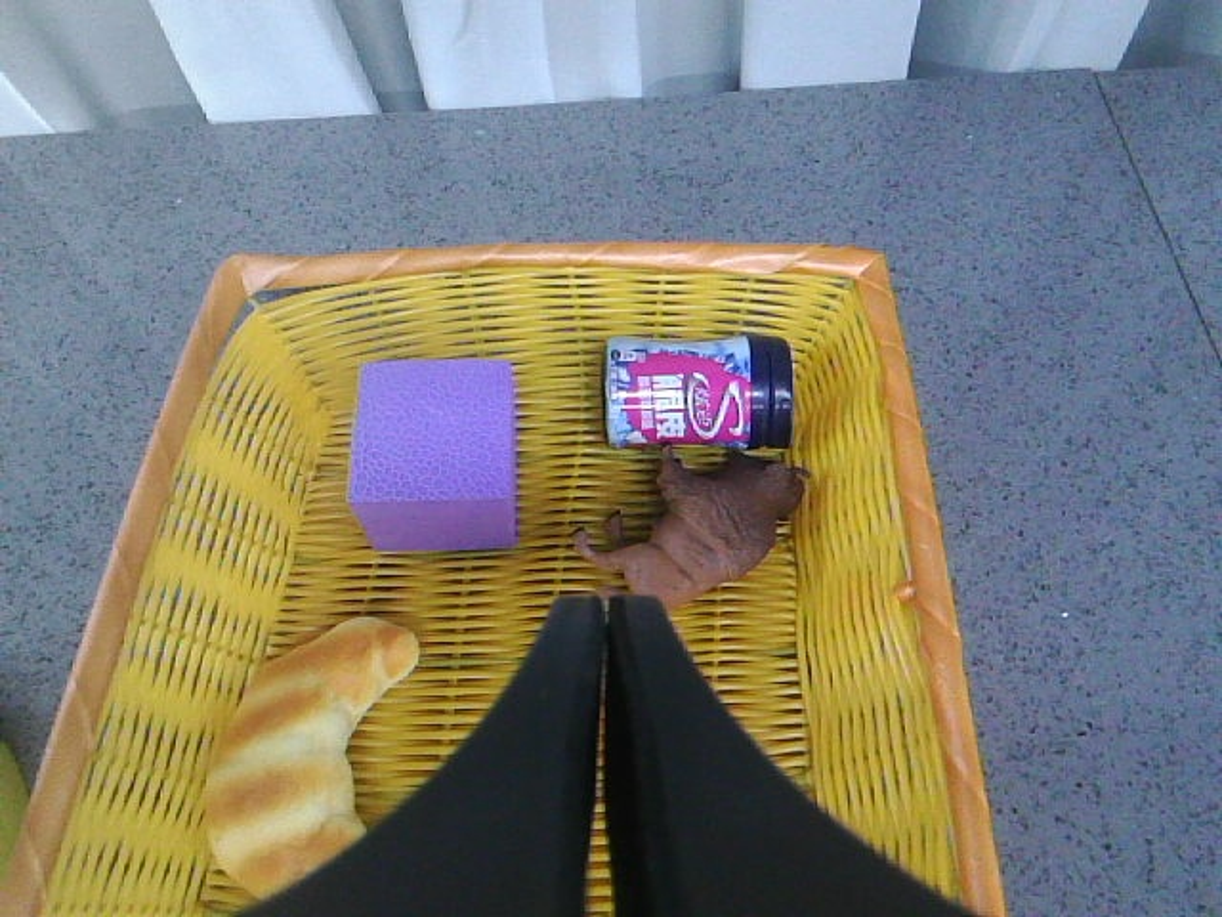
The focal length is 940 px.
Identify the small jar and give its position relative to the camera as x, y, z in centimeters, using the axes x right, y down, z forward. (3.3, -1.8, 38.7)
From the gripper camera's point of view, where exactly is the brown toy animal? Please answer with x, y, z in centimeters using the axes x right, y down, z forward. (4.3, 3.8, 37.0)
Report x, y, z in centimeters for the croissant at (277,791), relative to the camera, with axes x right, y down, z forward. (-10.9, 11.8, 31.6)
